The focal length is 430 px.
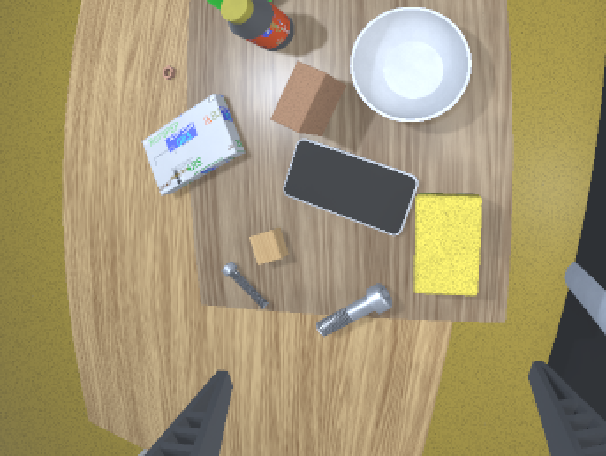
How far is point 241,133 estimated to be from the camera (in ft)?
1.65

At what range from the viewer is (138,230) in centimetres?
58.4

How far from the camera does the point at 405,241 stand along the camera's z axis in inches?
17.91

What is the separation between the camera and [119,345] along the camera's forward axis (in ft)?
2.10

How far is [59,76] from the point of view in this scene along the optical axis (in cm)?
143.4

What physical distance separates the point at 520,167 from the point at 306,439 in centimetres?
80.5

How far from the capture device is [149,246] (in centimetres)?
58.1

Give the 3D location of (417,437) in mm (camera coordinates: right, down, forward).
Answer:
(142, 270, 489)

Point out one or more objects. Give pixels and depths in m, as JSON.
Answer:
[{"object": "box", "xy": [308, 99], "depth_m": 0.391}, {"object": "sponge", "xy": [447, 243], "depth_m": 0.402}, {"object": "bottle", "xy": [257, 22], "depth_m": 0.392}, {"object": "bowl", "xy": [410, 64], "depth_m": 0.419}, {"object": "phone", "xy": [350, 186], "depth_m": 0.458}, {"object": "block", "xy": [269, 246], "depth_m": 0.488}]

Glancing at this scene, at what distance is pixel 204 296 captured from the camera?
1.835 ft

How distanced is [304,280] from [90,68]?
459 mm

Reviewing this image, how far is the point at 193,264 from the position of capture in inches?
21.97

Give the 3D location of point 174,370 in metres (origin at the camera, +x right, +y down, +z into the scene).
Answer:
(-0.201, 0.211, 0.607)
